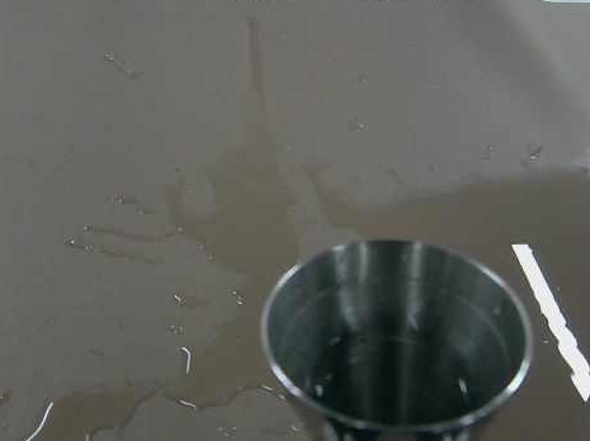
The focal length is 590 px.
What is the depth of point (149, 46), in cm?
42.6
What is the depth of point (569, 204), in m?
0.316
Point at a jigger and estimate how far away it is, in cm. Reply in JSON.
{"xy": [397, 341], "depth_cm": 18.9}
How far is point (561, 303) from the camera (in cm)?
26.3
